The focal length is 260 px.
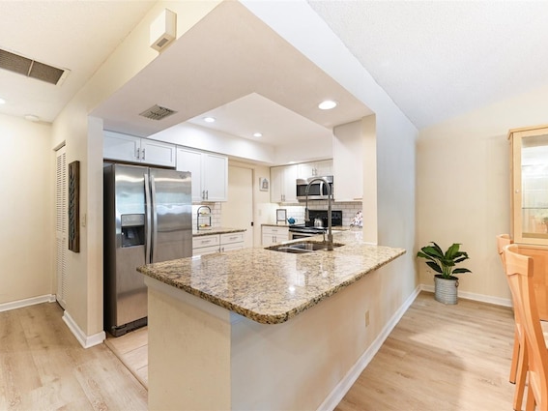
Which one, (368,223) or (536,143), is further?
(536,143)

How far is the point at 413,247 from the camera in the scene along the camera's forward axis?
3.68 meters

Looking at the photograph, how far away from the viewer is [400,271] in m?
3.06

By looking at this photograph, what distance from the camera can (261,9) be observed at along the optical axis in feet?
3.91

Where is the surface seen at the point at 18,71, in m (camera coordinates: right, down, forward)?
(-2.14, -1.12, 2.12)

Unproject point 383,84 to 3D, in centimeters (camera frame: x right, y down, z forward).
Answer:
(102, -113, 251)

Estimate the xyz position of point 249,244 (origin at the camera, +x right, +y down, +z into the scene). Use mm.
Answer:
(-506, 796, 5397)

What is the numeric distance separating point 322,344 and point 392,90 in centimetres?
241

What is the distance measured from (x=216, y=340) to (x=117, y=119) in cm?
236

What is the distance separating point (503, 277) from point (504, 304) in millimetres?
338

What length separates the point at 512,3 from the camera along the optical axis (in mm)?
1806

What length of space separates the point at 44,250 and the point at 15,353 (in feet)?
5.45

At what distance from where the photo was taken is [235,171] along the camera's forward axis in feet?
16.6

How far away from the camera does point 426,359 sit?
2237 mm

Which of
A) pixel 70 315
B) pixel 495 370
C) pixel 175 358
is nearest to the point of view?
pixel 175 358

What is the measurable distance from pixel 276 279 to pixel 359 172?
1.76m

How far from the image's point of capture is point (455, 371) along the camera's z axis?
2078mm

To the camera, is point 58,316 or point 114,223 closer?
point 114,223

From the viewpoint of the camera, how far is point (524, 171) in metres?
3.04

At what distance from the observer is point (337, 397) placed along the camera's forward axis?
1.72 meters

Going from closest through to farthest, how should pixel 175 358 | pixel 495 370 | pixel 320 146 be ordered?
pixel 175 358 → pixel 495 370 → pixel 320 146

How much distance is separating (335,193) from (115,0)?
2291 millimetres

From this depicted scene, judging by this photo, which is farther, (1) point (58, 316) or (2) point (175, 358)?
(1) point (58, 316)
